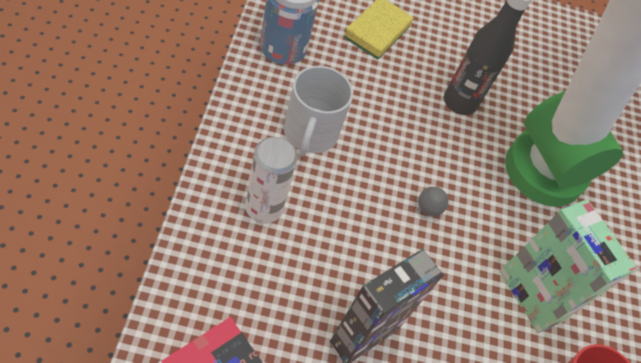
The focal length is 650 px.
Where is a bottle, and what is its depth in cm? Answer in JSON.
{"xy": [484, 59], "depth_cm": 94.8}
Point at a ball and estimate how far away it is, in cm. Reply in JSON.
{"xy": [433, 201], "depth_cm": 90.6}
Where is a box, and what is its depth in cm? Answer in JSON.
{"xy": [385, 305], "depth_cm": 65.5}
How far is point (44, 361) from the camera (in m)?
1.38
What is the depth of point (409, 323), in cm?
84.4
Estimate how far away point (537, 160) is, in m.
0.97
